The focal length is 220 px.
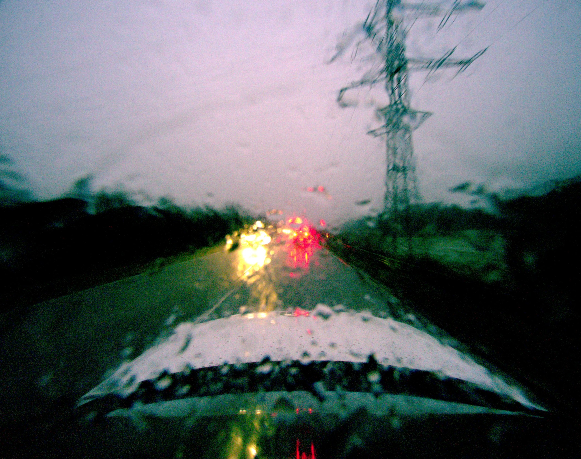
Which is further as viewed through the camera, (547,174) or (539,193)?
(539,193)

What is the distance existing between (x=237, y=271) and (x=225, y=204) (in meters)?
33.2

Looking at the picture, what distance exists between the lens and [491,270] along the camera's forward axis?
5211mm

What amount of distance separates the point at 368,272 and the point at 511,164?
183 inches

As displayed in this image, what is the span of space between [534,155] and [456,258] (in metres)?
2.59

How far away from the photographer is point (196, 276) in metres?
7.17

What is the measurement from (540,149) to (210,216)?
97.2ft

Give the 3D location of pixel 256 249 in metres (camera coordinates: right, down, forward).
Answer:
(-4.05, 2.24, 22.83)

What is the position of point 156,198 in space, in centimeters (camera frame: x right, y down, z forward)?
(-1234, -261, 1939)

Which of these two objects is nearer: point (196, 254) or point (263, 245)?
point (196, 254)

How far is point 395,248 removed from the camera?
8.73 m

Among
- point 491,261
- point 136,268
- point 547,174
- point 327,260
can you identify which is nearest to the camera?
point 547,174

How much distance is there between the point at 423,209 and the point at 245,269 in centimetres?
650

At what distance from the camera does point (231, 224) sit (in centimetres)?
3652

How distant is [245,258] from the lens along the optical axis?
1186 cm

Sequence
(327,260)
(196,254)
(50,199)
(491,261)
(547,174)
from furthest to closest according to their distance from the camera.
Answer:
1. (327,260)
2. (196,254)
3. (50,199)
4. (491,261)
5. (547,174)

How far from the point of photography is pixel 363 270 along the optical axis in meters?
8.07

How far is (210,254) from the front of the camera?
13.7 meters

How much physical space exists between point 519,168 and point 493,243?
1.69 m

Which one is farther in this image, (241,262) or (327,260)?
(327,260)

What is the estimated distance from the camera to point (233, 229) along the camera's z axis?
36.7 meters

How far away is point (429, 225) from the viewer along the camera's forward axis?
617 cm

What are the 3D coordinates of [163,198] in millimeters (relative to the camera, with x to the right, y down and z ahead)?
(-10339, -2326, 17159)
